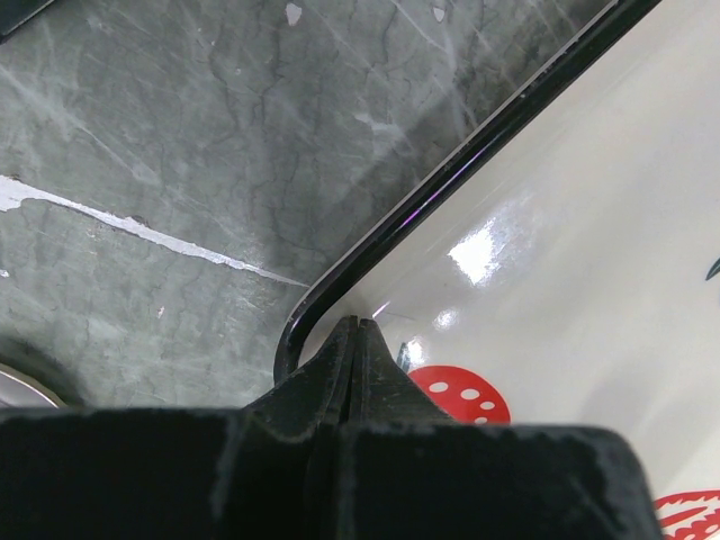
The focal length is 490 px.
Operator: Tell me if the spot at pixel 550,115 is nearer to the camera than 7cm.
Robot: no
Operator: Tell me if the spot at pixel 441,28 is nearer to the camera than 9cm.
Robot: no
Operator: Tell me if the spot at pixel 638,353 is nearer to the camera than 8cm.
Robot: no
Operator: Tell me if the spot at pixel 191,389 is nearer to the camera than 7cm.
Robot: no
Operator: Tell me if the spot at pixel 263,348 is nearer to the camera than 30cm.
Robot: yes
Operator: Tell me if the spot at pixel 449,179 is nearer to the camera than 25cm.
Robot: yes
